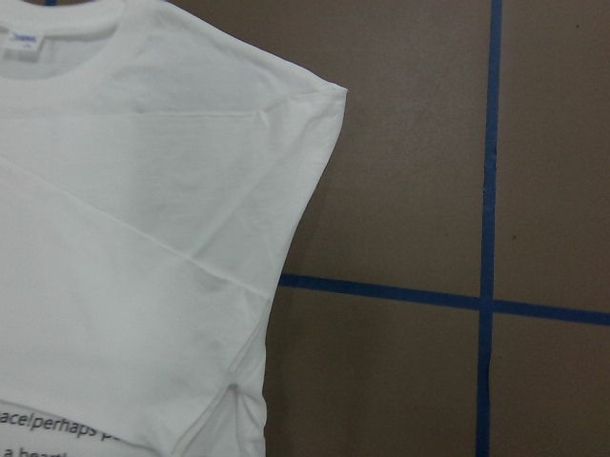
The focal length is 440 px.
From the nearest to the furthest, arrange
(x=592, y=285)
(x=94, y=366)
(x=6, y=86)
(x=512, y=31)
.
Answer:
(x=94, y=366)
(x=592, y=285)
(x=6, y=86)
(x=512, y=31)

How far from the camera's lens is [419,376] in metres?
0.326

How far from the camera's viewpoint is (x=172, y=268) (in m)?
0.337

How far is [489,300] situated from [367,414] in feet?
0.418

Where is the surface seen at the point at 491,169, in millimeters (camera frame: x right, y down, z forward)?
(154, -48, 367)

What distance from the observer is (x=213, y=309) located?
0.329 metres

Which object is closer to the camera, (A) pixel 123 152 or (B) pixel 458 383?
(B) pixel 458 383

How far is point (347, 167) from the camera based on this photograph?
36.4cm

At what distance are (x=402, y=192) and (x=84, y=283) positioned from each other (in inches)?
10.16

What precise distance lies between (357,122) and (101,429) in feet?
1.002

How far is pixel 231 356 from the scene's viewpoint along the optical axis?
32.0cm

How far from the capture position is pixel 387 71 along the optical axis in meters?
0.386

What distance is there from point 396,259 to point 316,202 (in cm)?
7.8

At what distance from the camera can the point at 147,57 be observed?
382 mm

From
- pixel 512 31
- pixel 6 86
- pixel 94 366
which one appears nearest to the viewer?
pixel 94 366

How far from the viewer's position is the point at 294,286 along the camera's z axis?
13.39 inches

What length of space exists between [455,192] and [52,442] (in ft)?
1.159

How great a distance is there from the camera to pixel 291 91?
0.377 metres

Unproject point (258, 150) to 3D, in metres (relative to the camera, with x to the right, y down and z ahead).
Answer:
(-0.039, -0.063, 0.363)

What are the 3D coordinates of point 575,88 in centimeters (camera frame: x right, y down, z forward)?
(23.6, -12.2, 38.6)

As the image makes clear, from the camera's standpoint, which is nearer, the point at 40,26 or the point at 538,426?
the point at 538,426

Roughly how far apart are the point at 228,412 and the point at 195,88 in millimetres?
262
